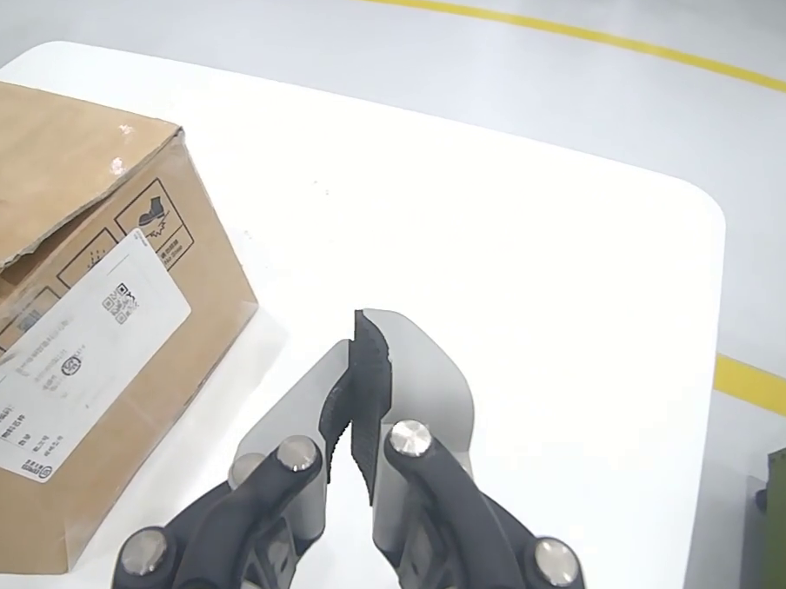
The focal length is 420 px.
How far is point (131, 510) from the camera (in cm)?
28.5
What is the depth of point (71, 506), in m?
0.252
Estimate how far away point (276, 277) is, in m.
0.370
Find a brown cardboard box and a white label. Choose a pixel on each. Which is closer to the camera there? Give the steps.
Brown cardboard box: at (9, 354), depth ≈ 18.1 cm
White label: at (32, 407), depth ≈ 20.2 cm
Comparison: 18.1 < 20.2
Closer to the camera: brown cardboard box
